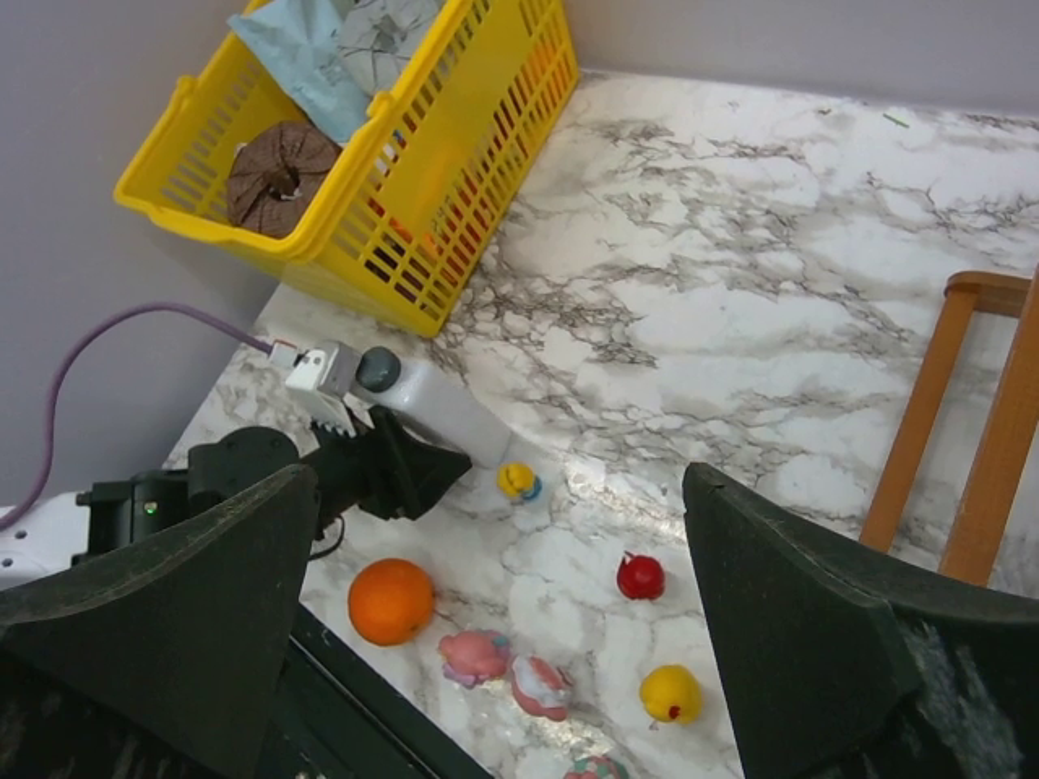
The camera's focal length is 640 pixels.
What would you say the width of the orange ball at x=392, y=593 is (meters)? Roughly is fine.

0.07

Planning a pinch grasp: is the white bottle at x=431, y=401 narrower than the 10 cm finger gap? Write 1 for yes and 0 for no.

1

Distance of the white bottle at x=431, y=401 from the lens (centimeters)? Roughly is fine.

52

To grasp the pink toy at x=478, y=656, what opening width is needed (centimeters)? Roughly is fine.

6

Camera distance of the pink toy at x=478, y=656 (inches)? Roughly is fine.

20

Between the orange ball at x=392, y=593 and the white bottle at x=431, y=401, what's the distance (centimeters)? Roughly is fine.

17

